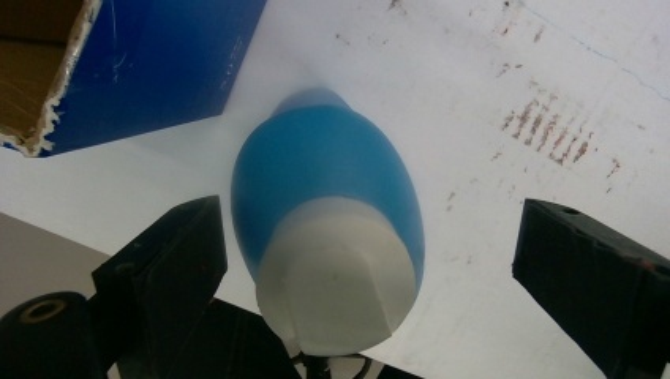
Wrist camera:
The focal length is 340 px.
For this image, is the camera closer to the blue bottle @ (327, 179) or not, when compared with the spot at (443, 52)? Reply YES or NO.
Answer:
YES
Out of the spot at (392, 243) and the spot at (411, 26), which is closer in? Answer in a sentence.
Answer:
That's the spot at (392, 243).
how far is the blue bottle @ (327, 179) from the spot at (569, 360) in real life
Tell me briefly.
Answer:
Approximately 0.385 meters.
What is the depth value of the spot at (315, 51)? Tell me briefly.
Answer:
0.232 meters from the camera.
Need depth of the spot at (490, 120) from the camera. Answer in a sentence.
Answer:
The spot at (490, 120) sits about 0.253 meters away.
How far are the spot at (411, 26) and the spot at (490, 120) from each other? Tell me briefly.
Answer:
About 0.090 meters apart.
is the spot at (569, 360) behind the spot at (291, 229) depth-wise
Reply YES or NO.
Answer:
YES
